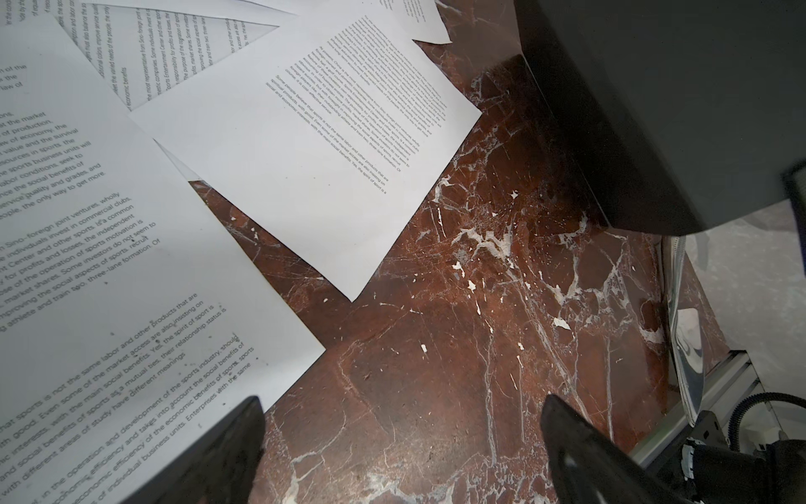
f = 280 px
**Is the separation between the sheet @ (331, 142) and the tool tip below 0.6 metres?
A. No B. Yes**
B

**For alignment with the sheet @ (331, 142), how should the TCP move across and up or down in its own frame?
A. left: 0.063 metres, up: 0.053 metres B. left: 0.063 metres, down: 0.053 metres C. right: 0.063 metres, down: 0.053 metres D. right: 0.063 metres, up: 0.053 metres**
A

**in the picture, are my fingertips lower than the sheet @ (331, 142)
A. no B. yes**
B

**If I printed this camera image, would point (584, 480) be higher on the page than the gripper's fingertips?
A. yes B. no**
B

